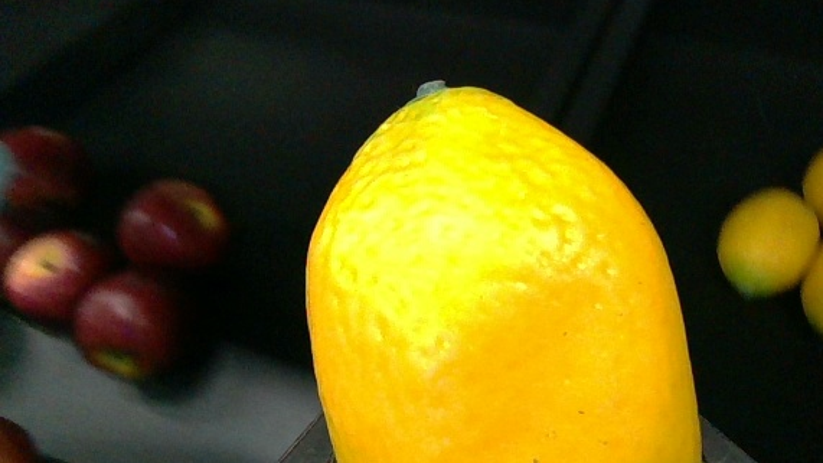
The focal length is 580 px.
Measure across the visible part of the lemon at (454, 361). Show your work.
Real span ≈ 4.9 cm
Opposite edges: (317, 382), (684, 327)
Span in the image = √((684 - 317)² + (382 - 327)²) = 371 px
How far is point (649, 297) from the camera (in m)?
0.071
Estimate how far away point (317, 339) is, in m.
0.075
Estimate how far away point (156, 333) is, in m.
0.416
